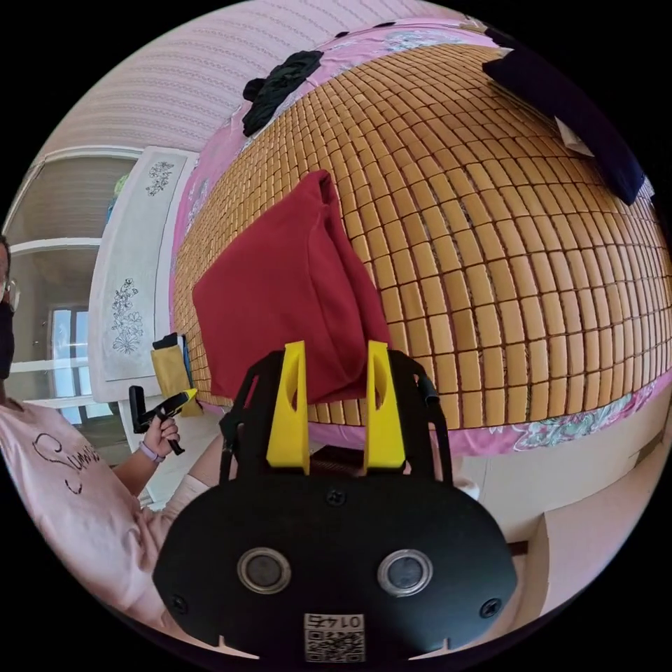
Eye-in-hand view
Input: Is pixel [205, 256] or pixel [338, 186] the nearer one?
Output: Pixel [338, 186].
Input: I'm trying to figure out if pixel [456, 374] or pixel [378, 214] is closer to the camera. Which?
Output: Pixel [456, 374].
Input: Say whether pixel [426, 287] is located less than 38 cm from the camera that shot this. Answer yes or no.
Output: Yes.
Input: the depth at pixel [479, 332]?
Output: 15.6 cm.
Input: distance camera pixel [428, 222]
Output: 17.4 cm.
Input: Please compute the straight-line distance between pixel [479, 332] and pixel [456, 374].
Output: 4.6 cm.
